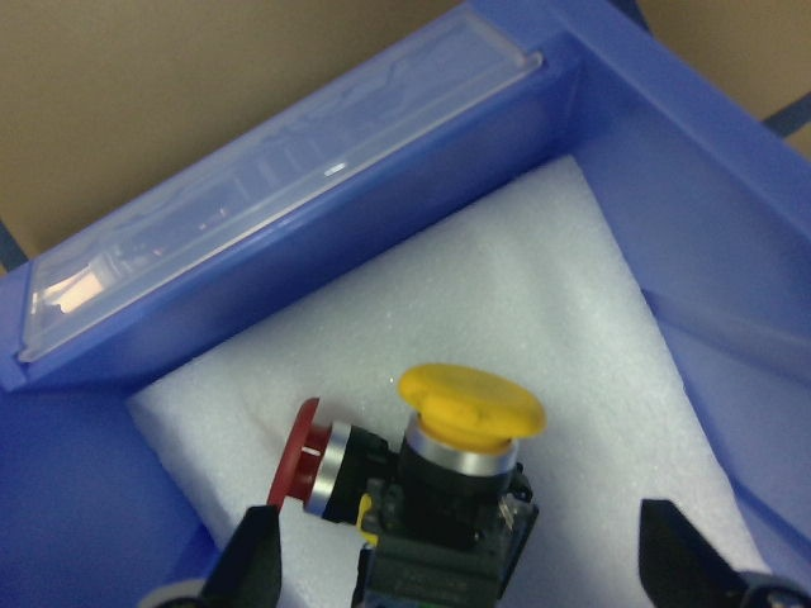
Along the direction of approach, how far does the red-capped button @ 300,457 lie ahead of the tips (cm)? 1.2
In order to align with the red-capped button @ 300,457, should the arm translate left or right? left
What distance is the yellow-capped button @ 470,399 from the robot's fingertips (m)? 0.041
